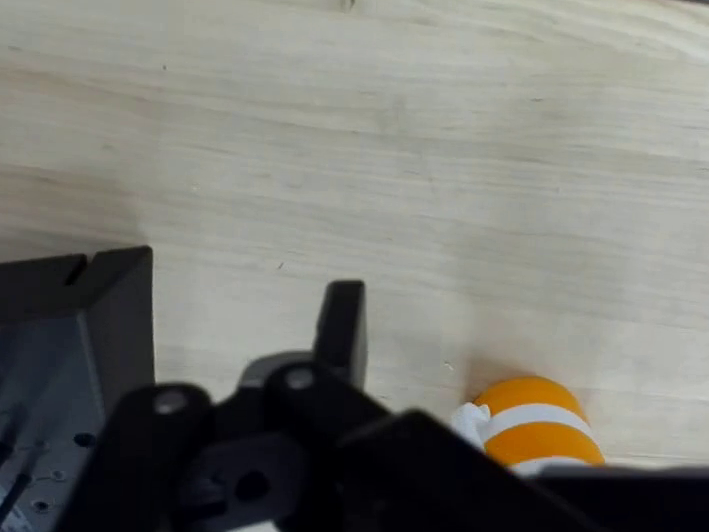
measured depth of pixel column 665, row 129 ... 31 cm
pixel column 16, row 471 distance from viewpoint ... 37 cm
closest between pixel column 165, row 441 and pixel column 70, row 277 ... pixel column 165, row 441
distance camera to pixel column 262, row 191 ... 33 cm
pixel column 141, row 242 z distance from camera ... 35 cm
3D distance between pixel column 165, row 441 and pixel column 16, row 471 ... 31 cm
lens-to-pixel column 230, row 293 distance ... 36 cm
